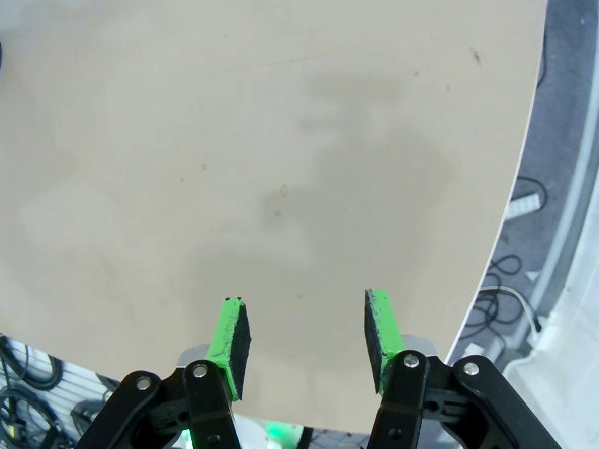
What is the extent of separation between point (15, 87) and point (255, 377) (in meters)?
0.44

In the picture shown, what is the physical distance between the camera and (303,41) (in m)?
0.30

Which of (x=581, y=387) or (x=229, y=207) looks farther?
(x=581, y=387)

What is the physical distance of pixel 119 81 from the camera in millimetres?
312

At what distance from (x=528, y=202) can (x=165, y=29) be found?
1418 millimetres

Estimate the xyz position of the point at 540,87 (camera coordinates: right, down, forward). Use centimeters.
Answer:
(94.0, -54.1, 114.6)

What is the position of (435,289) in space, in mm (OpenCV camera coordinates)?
(144, 69, 366)

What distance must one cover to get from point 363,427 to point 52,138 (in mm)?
510

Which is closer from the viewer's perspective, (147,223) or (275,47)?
(275,47)

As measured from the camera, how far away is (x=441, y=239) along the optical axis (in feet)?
1.15

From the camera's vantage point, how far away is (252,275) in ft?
1.19

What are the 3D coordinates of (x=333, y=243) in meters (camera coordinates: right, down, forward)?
(0.033, 0.018, 0.353)

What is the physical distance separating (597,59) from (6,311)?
2.02 meters

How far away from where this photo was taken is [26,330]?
0.39 metres

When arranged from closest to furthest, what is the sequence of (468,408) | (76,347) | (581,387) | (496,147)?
(468,408), (496,147), (76,347), (581,387)

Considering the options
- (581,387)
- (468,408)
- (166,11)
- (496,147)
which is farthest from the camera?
(581,387)

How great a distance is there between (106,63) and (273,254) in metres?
0.26

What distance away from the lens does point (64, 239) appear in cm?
35.7

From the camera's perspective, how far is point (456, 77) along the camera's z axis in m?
0.31

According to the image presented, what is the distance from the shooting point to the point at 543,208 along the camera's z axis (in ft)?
4.15

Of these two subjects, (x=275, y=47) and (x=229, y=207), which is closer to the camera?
(x=275, y=47)

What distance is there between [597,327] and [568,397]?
304 mm

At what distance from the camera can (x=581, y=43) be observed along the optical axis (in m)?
1.07
